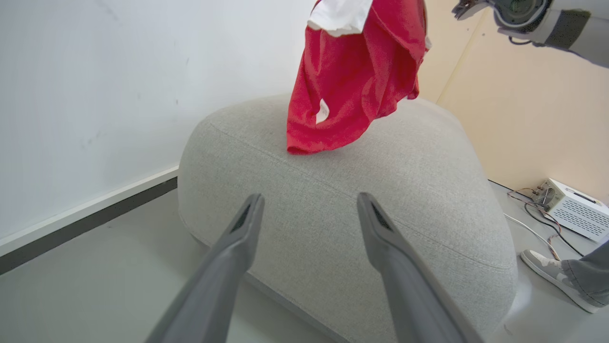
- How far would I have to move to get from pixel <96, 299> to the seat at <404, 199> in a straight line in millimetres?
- About 551 mm, straight-line.
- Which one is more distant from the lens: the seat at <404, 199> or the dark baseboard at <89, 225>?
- The dark baseboard, I'd say.
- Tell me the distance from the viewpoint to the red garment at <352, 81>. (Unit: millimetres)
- It's roughly 306 mm from the lens.
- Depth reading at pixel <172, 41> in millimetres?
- It's 486 mm away.
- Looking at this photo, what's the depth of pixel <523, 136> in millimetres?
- Depth: 1272 mm.
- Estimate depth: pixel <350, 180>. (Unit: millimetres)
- 318 mm from the camera.
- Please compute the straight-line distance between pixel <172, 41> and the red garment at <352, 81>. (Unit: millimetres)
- I'd say 424 mm.
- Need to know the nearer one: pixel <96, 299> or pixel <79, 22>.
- pixel <79, 22>
